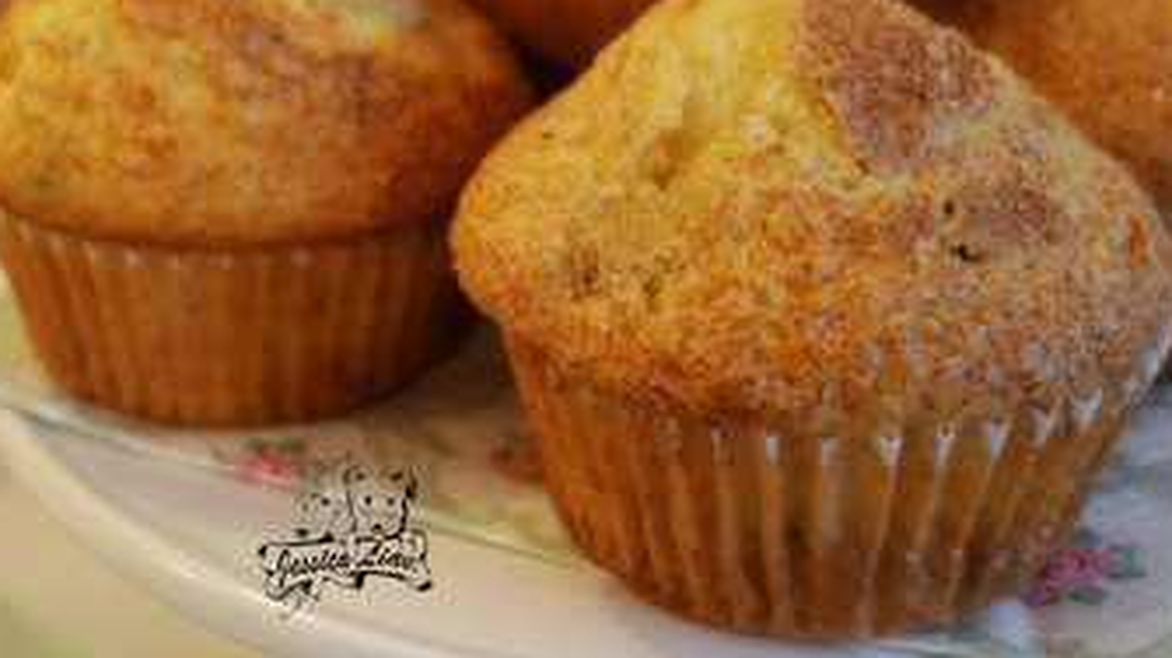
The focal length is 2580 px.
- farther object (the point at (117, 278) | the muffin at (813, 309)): the point at (117, 278)
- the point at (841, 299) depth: 31.4 centimetres
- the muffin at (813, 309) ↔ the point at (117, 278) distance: 10.2 centimetres
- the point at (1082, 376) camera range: 31.7 centimetres
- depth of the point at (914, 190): 31.9 centimetres
